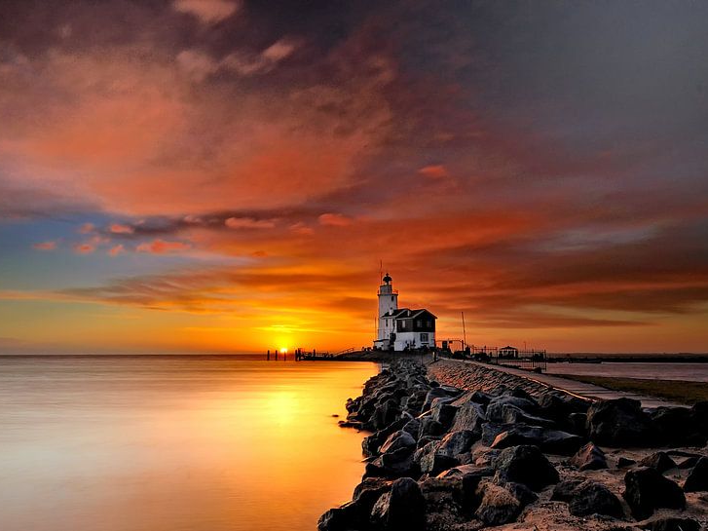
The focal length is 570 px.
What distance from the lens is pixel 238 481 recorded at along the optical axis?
1217cm

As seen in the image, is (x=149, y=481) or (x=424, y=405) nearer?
(x=149, y=481)

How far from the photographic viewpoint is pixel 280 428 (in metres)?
21.2

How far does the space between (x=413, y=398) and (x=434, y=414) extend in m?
6.89

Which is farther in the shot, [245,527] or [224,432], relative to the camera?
[224,432]

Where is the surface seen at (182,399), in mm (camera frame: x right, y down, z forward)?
(-9806, 7732, 33027)

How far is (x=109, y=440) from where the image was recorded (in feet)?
59.8

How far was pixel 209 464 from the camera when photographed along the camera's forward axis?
14.2m

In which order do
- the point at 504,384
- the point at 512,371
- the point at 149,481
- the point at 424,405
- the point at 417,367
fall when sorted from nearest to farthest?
1. the point at 149,481
2. the point at 424,405
3. the point at 504,384
4. the point at 512,371
5. the point at 417,367

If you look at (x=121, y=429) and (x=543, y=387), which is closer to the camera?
(x=543, y=387)

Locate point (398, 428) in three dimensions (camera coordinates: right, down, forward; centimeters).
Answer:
(108, 391, 1368)

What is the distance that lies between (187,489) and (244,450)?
4.85 m

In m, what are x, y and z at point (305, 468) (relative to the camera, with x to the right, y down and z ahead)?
(-1.14, 4.79, 13.51)

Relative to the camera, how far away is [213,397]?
35526 mm

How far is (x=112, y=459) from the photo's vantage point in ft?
49.5

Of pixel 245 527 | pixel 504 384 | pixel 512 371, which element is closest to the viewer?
pixel 245 527

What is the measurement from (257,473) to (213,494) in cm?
217

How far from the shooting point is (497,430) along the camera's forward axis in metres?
9.64

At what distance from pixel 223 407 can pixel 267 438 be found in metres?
11.1

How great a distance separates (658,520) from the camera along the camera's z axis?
496 centimetres

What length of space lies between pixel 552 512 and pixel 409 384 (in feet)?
67.5

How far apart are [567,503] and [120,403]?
29.3 metres

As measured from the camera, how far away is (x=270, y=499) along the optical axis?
1070 centimetres
